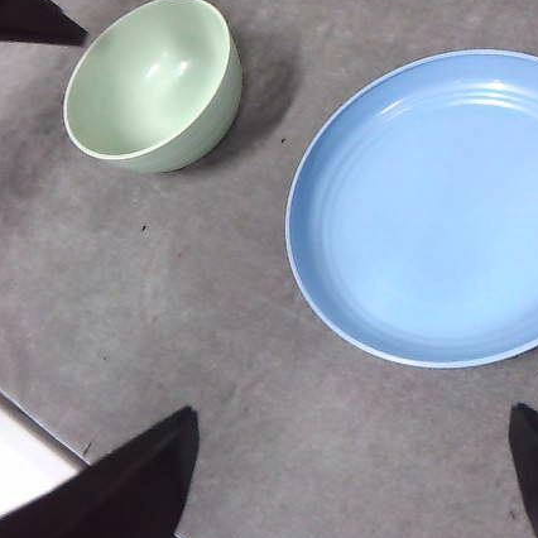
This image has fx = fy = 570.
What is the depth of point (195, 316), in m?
0.383
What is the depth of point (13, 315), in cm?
43.4
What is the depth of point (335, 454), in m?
0.321
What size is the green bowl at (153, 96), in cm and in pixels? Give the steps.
Real size: about 13.3 cm
Edges: (91, 156), (225, 22)
Size in the image = sqrt((225 - 91)^2 + (156 - 22)^2) = 190 px
